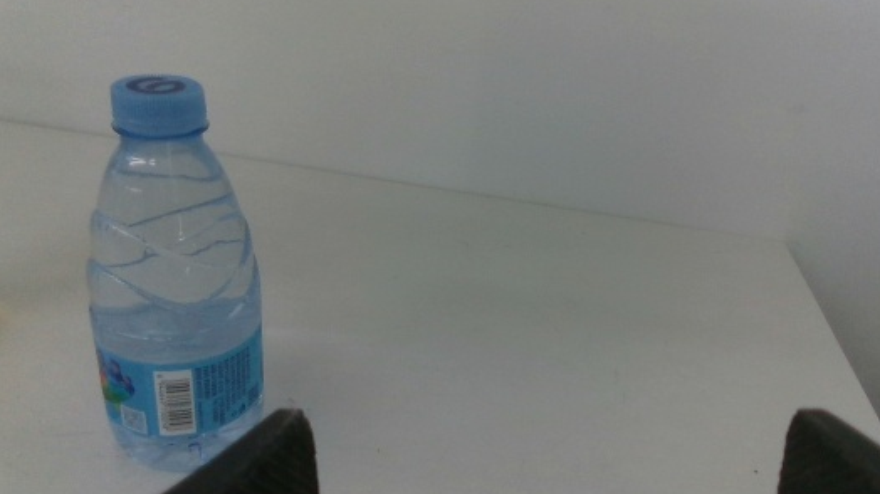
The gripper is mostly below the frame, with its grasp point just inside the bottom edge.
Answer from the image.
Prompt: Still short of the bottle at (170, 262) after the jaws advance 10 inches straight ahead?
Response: no

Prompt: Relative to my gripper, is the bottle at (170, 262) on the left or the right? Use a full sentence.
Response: To reach the bottle at (170, 262), the hand has to go left.

